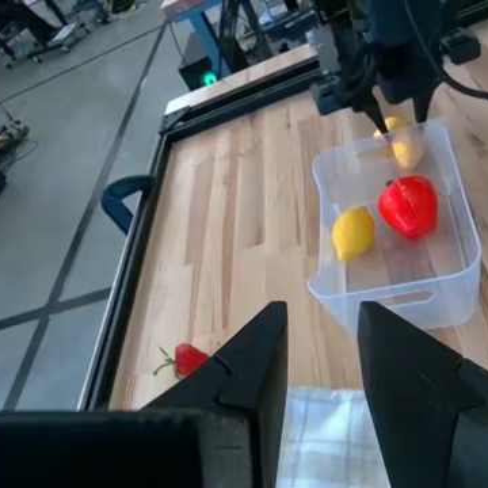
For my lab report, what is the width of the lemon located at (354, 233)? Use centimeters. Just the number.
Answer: 4.8
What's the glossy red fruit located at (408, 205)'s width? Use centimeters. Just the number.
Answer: 5.8
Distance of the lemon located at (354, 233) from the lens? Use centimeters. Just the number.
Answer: 46.8
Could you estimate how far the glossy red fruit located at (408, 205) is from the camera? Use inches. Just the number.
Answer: 17.4
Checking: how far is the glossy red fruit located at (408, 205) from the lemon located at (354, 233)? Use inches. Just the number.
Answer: 2.5
